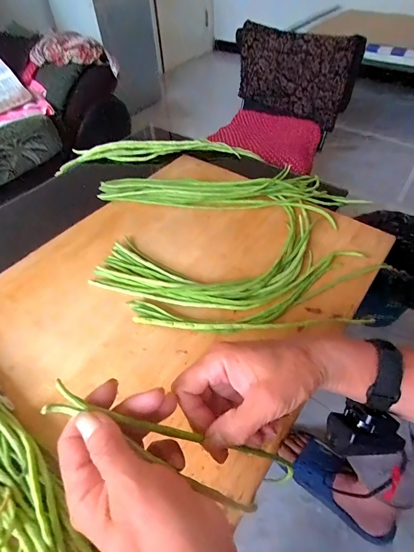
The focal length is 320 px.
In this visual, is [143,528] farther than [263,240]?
No

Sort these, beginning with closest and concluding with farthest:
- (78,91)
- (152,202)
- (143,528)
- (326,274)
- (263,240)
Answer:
1. (143,528)
2. (326,274)
3. (263,240)
4. (152,202)
5. (78,91)

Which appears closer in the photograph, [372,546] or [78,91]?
[372,546]

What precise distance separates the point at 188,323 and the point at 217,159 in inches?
21.05

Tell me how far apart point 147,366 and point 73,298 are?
17.0 centimetres

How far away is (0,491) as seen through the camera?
12.32 inches

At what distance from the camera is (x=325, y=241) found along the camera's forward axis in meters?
0.559

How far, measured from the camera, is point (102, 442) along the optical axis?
0.216 metres

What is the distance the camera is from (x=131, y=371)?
415mm

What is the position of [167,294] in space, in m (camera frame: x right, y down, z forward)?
(-0.059, 0.028, 0.476)

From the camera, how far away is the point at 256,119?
127.6 cm

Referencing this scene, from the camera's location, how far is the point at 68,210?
93.2 centimetres

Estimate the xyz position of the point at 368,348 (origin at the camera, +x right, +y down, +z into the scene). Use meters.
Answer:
(0.144, 0.065, 0.284)

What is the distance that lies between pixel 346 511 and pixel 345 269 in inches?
21.92

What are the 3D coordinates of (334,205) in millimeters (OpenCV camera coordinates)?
(260, -144, 647)

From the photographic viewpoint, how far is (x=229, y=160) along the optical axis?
2.667 feet

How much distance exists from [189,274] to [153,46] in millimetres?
1727

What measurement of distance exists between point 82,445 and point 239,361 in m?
0.133

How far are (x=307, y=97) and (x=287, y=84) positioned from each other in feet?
0.276

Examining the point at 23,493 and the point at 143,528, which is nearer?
the point at 143,528

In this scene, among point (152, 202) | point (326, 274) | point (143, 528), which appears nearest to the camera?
point (143, 528)

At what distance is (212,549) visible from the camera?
19.2 cm

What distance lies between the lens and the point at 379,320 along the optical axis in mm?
970
